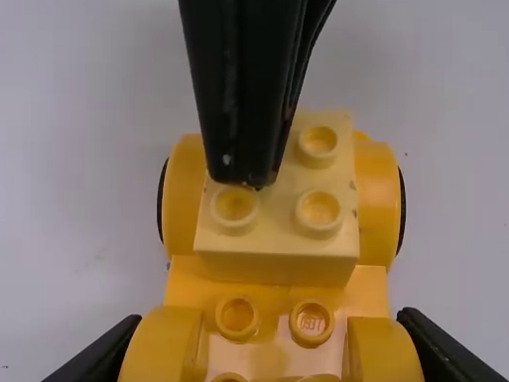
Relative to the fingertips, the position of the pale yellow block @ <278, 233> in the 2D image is higher.
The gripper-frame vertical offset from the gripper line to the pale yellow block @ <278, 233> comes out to 1.3 inches up.
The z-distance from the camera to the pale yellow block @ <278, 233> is 3.0 inches.
